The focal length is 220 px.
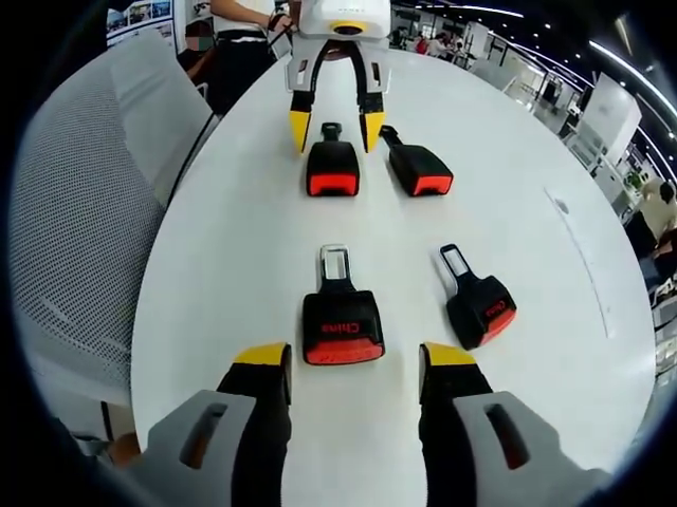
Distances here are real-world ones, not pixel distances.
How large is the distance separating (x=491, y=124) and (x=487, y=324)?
1.741 ft

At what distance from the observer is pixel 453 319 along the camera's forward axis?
0.154 m

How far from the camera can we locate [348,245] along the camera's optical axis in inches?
7.36

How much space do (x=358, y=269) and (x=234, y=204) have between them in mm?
140

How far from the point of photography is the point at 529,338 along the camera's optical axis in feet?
0.486

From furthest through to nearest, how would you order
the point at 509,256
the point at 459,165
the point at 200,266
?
the point at 459,165
the point at 509,256
the point at 200,266

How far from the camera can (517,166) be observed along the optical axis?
0.314 metres

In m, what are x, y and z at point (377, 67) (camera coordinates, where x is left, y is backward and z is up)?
(-0.030, -0.168, 0.188)

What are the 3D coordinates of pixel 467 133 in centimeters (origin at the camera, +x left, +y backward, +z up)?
(-23.0, -34.3, 22.8)

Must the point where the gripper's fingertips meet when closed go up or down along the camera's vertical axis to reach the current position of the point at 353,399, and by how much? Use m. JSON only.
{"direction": "down", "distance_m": 0.034}

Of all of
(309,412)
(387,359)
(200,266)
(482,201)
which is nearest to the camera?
(309,412)

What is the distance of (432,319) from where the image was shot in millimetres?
157

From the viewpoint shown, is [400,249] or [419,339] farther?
[400,249]

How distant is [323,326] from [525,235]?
26.4cm

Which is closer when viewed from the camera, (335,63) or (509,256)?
(509,256)

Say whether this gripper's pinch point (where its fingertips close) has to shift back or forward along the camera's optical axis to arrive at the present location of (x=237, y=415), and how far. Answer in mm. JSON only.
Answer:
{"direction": "back", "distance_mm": 75}

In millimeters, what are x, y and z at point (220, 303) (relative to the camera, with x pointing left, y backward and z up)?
(97, -149, -39)

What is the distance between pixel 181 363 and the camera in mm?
118

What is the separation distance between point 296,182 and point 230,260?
10.8 centimetres

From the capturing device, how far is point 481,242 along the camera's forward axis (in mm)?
202

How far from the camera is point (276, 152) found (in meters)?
0.254

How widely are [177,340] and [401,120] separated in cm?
42.3

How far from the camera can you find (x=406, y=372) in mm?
135

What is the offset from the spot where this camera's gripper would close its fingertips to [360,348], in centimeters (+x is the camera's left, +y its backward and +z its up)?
(-0.3, 0.4, 0.6)

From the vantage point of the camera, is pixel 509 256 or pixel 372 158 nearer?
pixel 509 256

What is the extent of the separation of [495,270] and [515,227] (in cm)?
9.0

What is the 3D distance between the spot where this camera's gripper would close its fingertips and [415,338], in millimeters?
50
